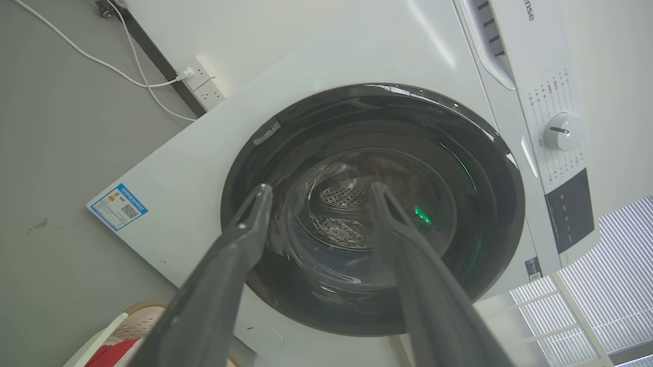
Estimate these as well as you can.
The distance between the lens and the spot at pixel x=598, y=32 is 339 millimetres.
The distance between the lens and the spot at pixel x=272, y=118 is 368 millimetres.
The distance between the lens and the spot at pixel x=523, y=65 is 343 millimetres.
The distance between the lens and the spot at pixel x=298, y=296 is 499 millimetres.
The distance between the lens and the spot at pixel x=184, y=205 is 467 millimetres.
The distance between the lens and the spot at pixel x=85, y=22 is 713 millimetres.
